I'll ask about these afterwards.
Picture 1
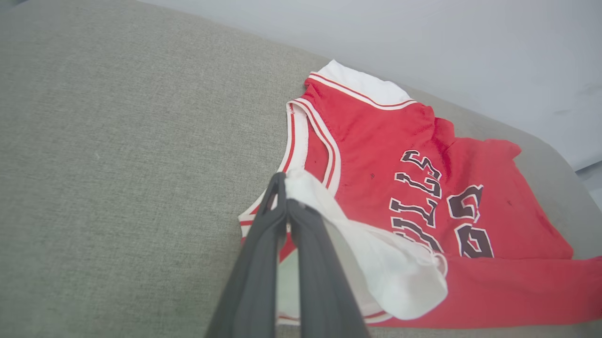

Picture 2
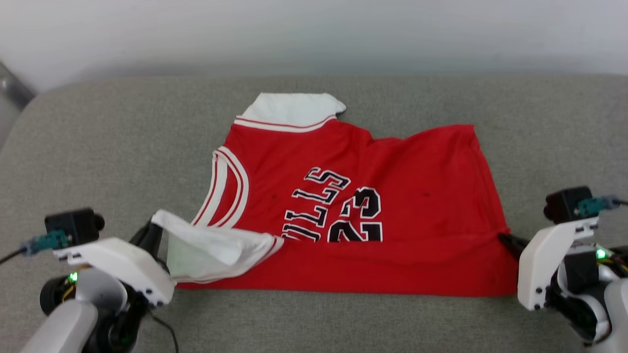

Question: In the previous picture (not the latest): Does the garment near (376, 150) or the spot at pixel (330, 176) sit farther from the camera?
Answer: the garment near (376, 150)

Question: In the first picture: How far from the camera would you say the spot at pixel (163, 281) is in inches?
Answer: 6.1 inches

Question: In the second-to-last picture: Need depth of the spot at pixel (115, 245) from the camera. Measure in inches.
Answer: 6.1 inches

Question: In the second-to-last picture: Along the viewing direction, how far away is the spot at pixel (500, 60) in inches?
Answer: 21.3 inches

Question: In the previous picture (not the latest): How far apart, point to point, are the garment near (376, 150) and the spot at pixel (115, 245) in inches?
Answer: 10.1 inches

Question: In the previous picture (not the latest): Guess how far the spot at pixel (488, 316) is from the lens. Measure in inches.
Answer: 8.5 inches

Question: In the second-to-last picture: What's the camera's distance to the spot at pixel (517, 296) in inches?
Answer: 9.1 inches

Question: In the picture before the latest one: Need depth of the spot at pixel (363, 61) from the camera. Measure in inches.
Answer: 22.1 inches

